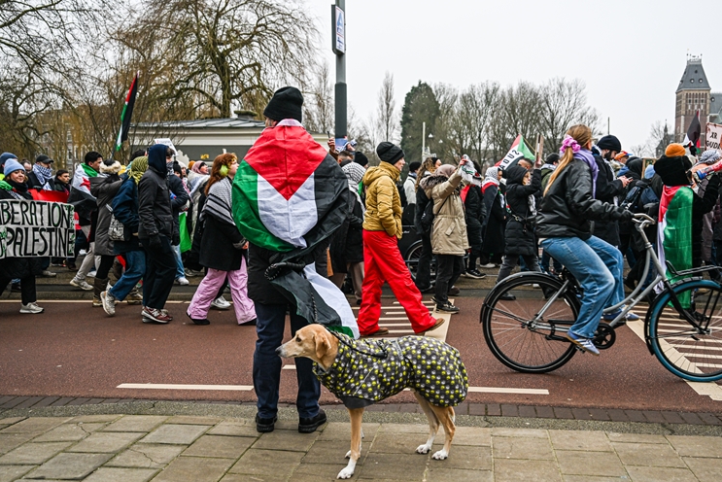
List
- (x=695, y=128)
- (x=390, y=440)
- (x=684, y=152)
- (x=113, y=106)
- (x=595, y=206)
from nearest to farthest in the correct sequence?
(x=390, y=440) < (x=595, y=206) < (x=684, y=152) < (x=695, y=128) < (x=113, y=106)

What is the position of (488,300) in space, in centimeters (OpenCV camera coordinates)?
(109, 51, 623)

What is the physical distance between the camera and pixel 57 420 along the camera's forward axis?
205 inches

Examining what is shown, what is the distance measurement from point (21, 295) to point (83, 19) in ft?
26.7

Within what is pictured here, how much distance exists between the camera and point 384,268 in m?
7.51

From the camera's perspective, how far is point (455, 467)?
13.7ft

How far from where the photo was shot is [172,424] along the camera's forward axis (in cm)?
501

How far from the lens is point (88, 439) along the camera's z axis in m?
4.74

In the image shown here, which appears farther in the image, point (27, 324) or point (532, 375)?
point (27, 324)

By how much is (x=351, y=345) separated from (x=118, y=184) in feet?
23.4

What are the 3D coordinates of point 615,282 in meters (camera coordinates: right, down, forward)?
(2.13, 0.35, 6.02)

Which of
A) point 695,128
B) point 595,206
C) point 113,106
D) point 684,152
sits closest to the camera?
point 595,206

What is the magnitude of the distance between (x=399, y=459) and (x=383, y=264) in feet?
11.0

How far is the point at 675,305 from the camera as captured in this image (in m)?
5.88

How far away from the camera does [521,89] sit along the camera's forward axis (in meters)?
63.5

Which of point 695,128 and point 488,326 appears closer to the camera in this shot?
point 488,326

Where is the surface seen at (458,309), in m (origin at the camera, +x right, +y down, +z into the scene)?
(1.25, 0.88, 9.34)

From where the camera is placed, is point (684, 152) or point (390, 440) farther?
point (684, 152)

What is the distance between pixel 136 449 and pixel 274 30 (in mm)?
28992

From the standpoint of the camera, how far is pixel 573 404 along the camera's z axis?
544 centimetres

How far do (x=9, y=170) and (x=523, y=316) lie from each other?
25.3 feet

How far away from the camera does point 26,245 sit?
31.6ft

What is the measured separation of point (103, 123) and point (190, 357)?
1971 cm
